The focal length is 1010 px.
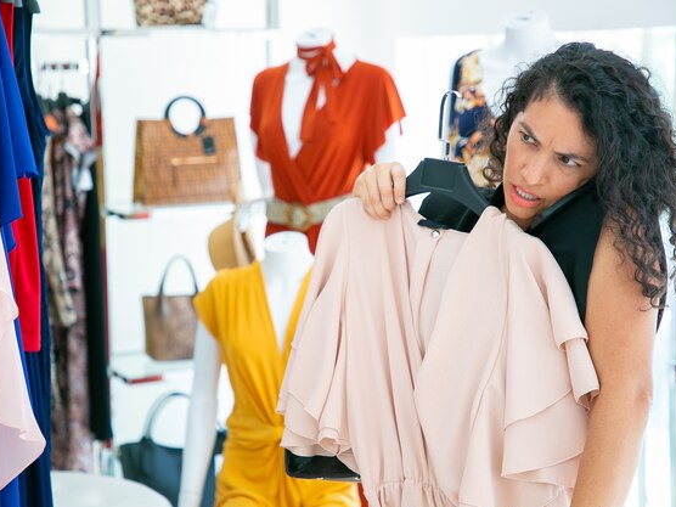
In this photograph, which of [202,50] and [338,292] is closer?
[338,292]

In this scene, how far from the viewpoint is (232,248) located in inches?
131

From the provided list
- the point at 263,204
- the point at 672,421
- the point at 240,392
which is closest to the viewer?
the point at 240,392

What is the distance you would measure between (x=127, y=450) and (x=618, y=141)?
8.03 ft

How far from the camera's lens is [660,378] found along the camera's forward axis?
9.82ft

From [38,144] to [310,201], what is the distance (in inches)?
46.9

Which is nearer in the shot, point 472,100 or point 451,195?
point 451,195

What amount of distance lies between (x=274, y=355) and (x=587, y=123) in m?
1.27

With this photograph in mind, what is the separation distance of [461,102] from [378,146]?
0.29m

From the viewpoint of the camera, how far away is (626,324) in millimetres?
1388

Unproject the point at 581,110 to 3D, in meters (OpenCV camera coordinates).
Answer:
(0.34, -0.20, 1.42)

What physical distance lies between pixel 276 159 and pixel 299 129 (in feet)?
0.40

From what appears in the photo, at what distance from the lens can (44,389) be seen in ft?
7.64

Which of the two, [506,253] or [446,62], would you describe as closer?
[506,253]

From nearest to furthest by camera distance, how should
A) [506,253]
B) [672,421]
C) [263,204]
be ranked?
[506,253] → [672,421] → [263,204]

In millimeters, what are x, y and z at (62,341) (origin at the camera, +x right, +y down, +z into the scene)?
(-947, 301, 3452)

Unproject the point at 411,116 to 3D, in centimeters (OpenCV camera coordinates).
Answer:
(31, -57, 417)

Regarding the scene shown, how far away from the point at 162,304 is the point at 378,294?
192 centimetres

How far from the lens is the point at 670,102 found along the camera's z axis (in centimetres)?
164

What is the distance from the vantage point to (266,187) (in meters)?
3.32

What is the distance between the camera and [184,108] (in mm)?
4305

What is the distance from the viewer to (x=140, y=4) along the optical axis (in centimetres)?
341

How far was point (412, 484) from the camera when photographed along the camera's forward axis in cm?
161
